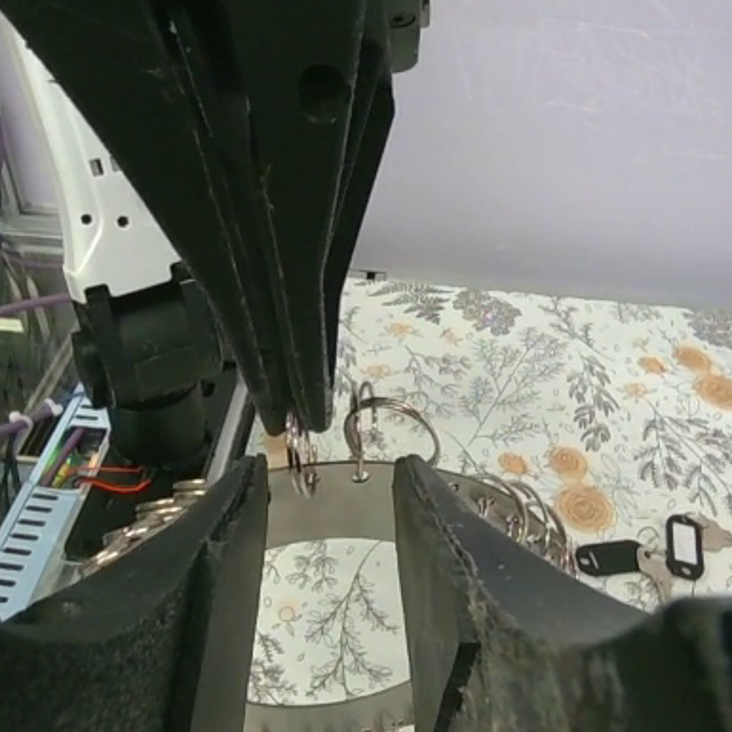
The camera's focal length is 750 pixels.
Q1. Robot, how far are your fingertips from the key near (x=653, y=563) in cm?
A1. 38.1

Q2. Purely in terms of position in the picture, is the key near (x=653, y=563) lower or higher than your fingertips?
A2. lower

